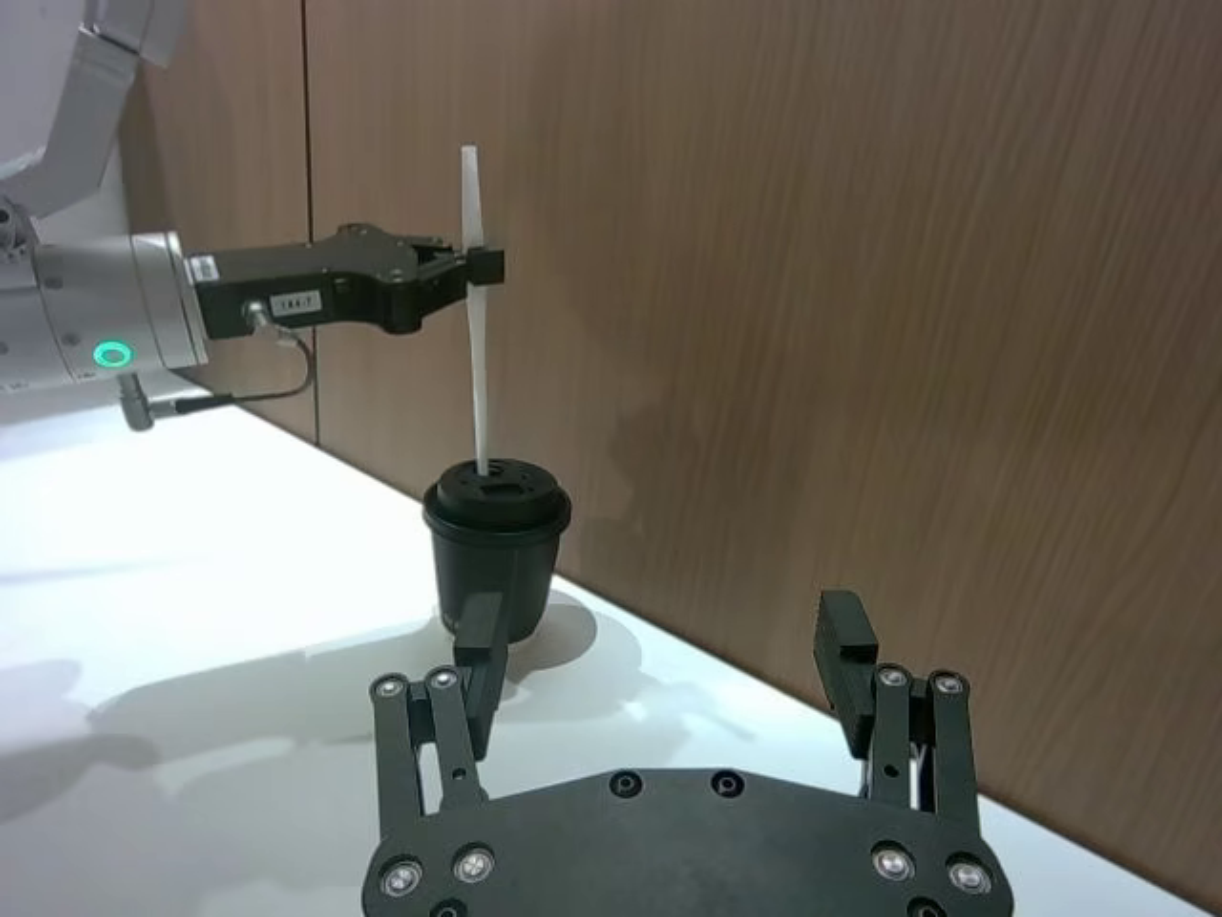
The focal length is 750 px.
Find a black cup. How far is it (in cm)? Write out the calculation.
Pixel: (499, 524)
Opposite edges: (433, 537), (556, 557)
Span in the image = √((556 - 433)² + (557 - 537)²) = 125 px
Real span ≈ 7.2 cm
Depth = focal length · real span / span in the image = 750 · 7.2 / 125 = 43.2 cm
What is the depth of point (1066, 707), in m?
0.369
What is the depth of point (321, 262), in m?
0.348
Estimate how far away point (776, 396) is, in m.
0.420
